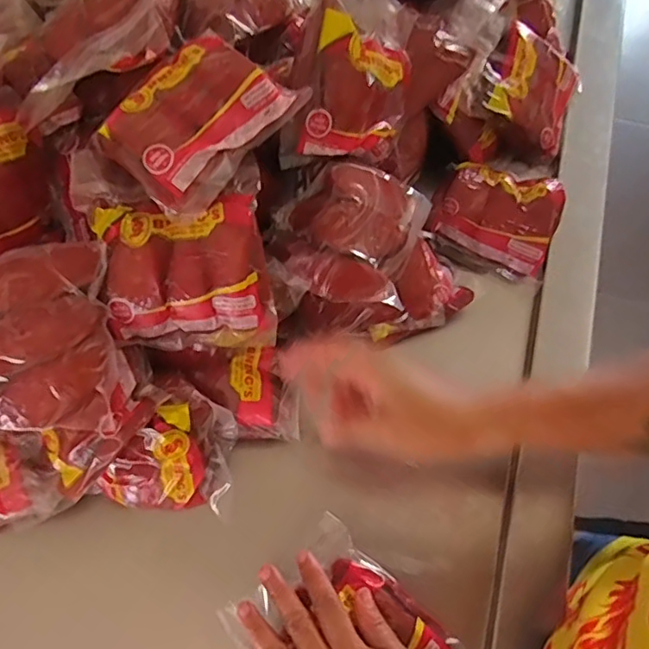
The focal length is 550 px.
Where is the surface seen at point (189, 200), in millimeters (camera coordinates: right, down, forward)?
(-94, -86, 386)

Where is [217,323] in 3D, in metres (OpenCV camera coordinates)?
(-0.082, -0.001, 0.428)

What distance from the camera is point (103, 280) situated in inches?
15.98

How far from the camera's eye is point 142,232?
395 mm

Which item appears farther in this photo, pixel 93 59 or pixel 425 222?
pixel 425 222

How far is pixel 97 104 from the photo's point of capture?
476 mm

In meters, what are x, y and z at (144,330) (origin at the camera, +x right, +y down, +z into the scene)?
(-0.139, 0.005, 0.427)

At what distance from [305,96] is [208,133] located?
0.280 ft

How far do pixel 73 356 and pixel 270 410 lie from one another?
159 millimetres

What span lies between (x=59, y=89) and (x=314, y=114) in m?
0.195

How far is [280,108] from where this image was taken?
401mm

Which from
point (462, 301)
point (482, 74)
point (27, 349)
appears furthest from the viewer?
point (482, 74)

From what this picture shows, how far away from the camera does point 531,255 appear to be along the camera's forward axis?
55.9cm

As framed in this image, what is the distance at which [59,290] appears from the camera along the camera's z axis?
39.0cm

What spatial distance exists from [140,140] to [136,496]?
287mm

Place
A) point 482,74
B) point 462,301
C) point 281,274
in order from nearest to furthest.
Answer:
point 281,274 < point 462,301 < point 482,74

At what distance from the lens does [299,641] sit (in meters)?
0.399

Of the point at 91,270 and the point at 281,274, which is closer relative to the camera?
the point at 91,270

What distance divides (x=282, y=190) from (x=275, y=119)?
0.082 m

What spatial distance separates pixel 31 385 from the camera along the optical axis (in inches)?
15.34

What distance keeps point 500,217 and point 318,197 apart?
0.680ft

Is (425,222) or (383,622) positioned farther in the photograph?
(425,222)

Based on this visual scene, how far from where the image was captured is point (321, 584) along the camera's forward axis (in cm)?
41.9
